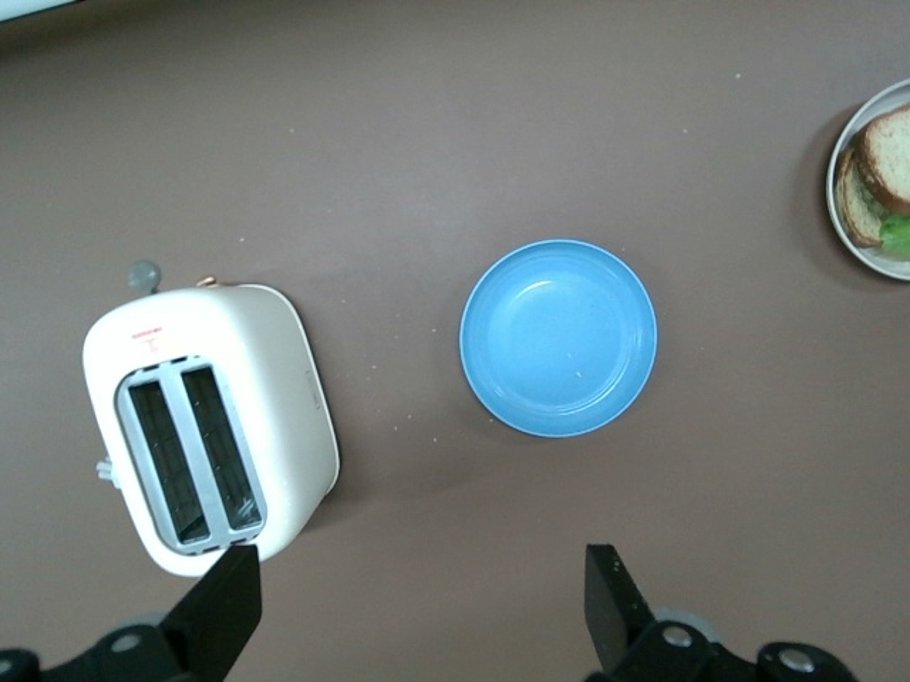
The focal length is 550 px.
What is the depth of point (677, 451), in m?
0.590
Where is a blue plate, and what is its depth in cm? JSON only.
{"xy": [559, 337], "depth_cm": 56.6}
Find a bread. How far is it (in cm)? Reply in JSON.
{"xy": [885, 154], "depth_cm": 53.3}
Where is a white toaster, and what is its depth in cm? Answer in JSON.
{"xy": [208, 421], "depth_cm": 43.5}
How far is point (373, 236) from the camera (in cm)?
56.1
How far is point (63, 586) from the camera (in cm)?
58.8
